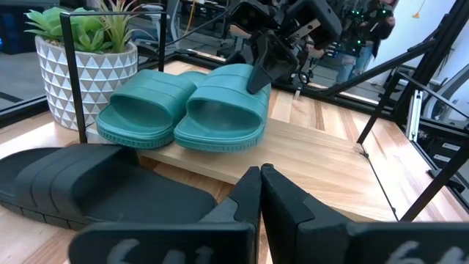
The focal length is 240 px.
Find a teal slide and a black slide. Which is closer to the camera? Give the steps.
Teal slide: at (222, 125), depth ~ 28.9 cm
Black slide: at (74, 186), depth ~ 21.0 cm
Depths: 21.0 < 28.9
Closer to the camera: black slide
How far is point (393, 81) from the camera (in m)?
0.388
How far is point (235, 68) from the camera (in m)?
0.309
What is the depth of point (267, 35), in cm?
30.0
